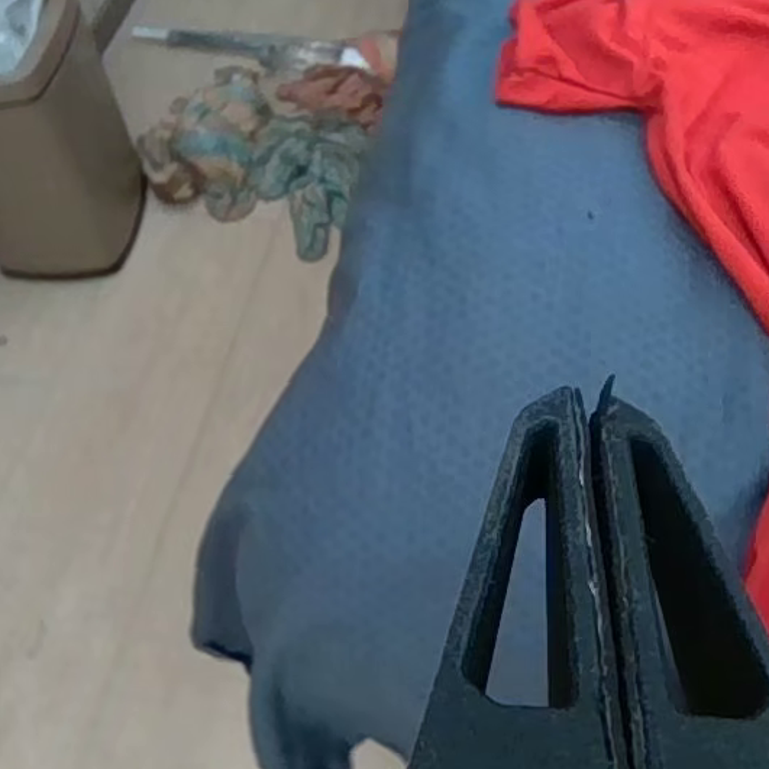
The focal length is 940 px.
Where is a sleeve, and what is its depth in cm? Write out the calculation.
Pixel: (575, 54)
Opposite edges: (507, 41), (650, 41)
Apparent size = 650 − 507 = 143 px
Real size ≈ 7.2 cm
Distance from the camera = focal length × real size / apparent size = 940 × 7.2 / 143 = 47.3 cm
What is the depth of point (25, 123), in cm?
95.6
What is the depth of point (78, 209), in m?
1.059
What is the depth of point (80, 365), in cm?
106.3
